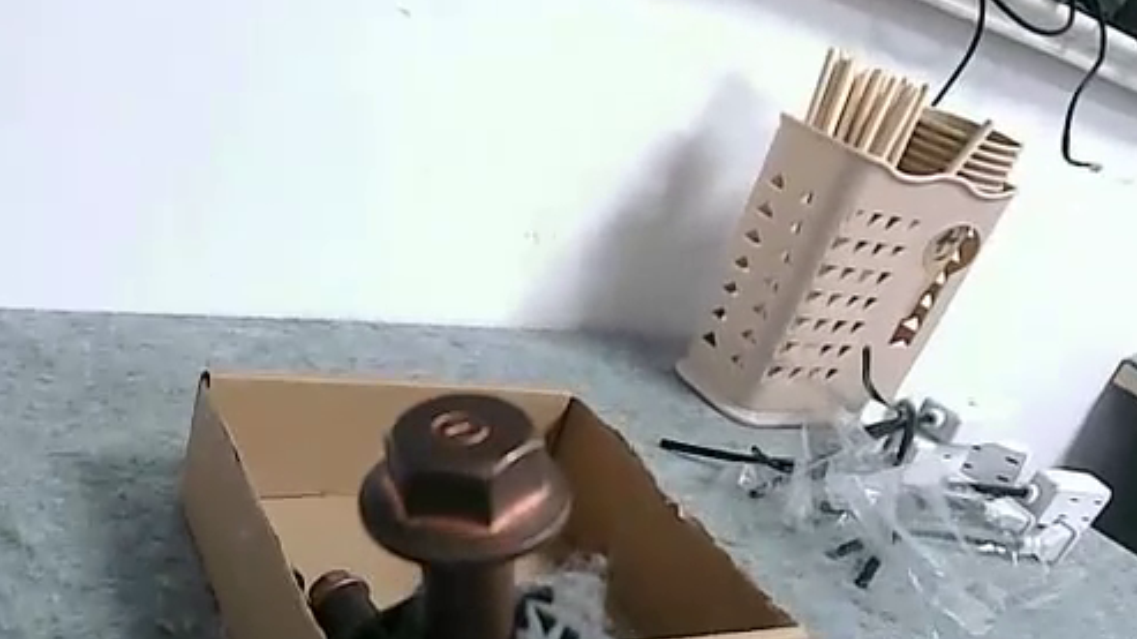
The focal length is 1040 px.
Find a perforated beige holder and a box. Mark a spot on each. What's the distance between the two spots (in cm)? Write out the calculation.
Perforated beige holder: pixel (856, 252), depth ≈ 55.7 cm
Box: pixel (282, 448), depth ≈ 36.6 cm
Difference across the image ≈ 28.7 cm
Depth difference = 55.7 - 36.6 = 19.1 cm
Distance = sqrt(difference across the image^2 + depth difference^2) = sqrt(28.7^2 + 19.1^2) = 34.5 cm
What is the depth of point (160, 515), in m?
0.351
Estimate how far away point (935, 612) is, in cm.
46.0
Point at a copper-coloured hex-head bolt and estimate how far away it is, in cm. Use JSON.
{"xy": [467, 494], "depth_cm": 10.2}
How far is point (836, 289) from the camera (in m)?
0.565
